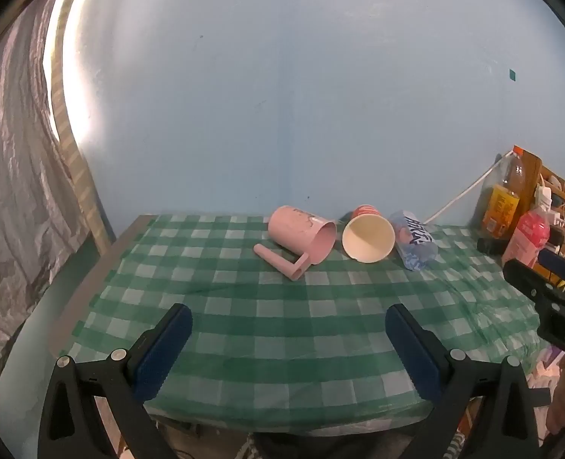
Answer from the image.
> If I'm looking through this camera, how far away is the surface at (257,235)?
The camera is 17.5in from the surface at (257,235).
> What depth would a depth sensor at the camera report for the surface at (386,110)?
The surface at (386,110) sits about 15.0in away.
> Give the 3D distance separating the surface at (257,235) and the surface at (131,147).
About 14.1in, straight-line.
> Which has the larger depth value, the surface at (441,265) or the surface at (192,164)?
My answer is the surface at (192,164).
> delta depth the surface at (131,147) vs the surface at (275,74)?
Looks like 2.6in.
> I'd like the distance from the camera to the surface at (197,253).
Estimated at 15.3in.
